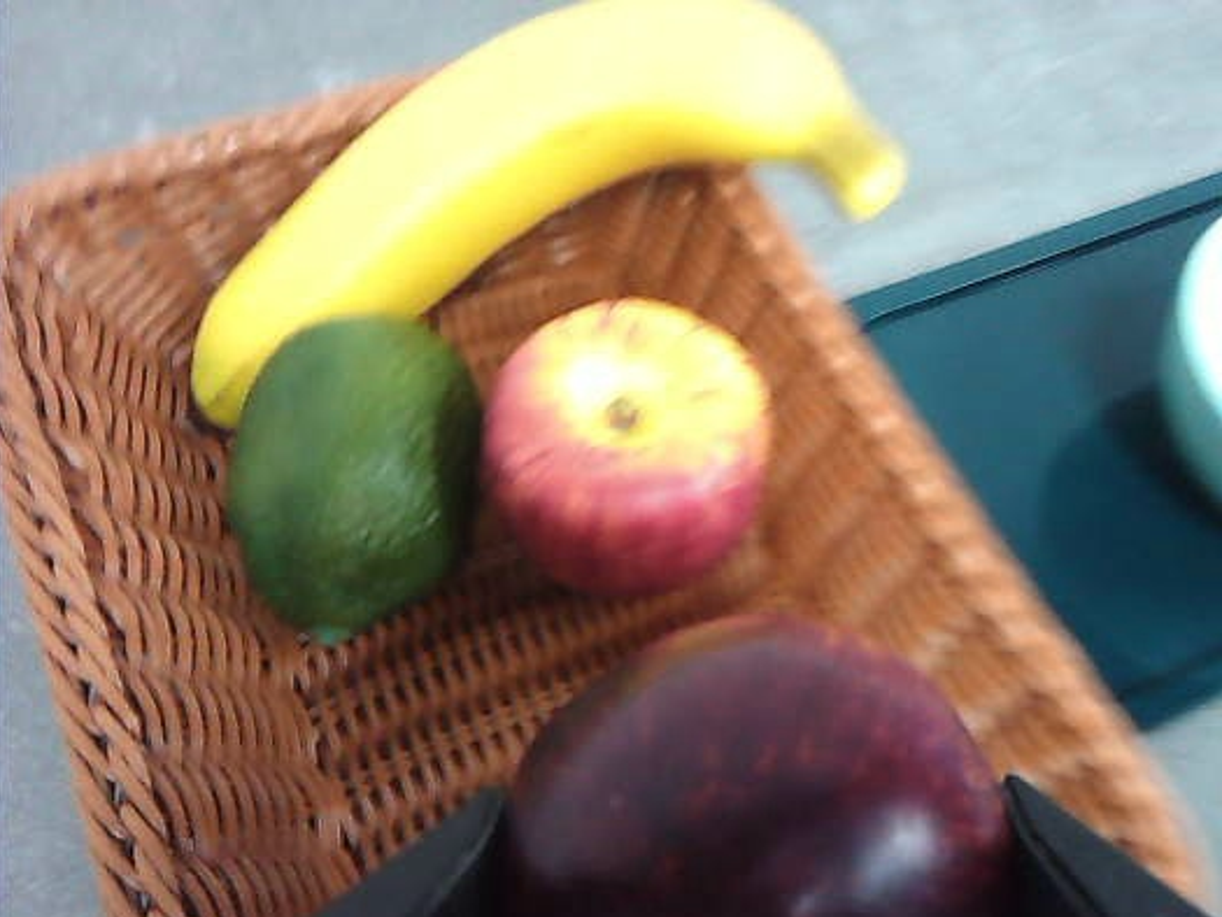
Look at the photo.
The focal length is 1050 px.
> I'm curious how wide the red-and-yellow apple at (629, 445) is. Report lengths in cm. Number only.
6.6
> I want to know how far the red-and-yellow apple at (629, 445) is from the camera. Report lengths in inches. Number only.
9.4
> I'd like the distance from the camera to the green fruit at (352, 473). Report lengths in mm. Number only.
242
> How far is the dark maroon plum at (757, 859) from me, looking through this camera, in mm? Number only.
98
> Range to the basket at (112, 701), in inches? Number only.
8.5
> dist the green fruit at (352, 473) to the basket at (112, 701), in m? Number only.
0.067
